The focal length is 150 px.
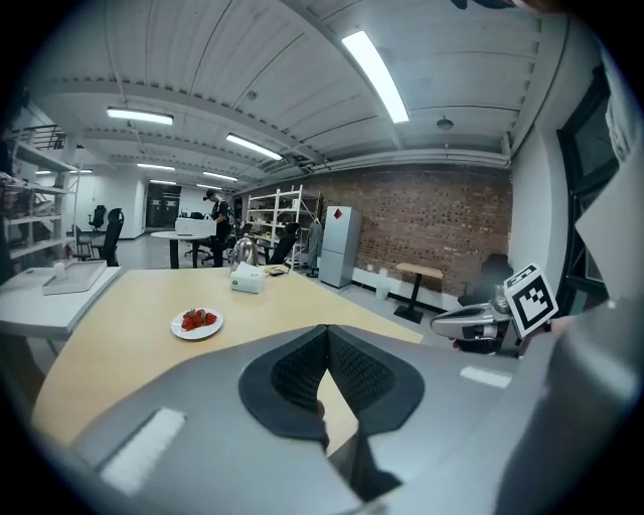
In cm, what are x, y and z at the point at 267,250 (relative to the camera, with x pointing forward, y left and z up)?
(203.8, 79.2, 3.1)

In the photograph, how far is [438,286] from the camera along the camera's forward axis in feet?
7.182

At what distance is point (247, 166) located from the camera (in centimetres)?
403.1

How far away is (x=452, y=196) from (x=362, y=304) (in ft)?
7.604

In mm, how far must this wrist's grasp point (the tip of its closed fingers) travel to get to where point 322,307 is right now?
510

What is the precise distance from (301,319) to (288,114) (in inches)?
112.58

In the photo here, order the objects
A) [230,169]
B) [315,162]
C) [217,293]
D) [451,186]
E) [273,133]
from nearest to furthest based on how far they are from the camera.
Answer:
[217,293] → [451,186] → [273,133] → [315,162] → [230,169]

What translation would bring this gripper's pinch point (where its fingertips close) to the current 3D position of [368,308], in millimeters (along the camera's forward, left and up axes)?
(2065, -671, -786)

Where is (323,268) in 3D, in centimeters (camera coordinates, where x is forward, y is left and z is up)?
(293.1, 1.0, -29.1)

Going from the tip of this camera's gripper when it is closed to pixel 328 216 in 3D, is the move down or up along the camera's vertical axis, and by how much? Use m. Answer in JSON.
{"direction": "up", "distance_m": 0.736}

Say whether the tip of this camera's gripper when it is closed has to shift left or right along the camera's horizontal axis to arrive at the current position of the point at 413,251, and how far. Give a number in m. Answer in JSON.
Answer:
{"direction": "right", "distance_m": 1.557}

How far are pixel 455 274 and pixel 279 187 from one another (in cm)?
510.4

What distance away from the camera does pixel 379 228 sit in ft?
9.194

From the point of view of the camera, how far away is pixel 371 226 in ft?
9.526

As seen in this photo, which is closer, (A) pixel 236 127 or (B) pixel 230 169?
(A) pixel 236 127

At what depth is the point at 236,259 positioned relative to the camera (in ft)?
2.380

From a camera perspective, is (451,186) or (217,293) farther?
(451,186)

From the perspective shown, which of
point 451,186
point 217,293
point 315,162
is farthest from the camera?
point 315,162

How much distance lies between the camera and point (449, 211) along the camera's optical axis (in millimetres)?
2031

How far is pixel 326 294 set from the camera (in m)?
0.724

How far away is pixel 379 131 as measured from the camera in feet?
6.748

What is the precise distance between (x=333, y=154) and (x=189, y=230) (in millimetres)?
3249

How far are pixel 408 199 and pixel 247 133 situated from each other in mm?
3390

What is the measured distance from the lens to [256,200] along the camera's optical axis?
4708mm

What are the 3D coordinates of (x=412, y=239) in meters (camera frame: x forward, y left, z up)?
(2.450, -1.549, 0.234)

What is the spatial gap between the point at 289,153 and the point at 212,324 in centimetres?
397.3
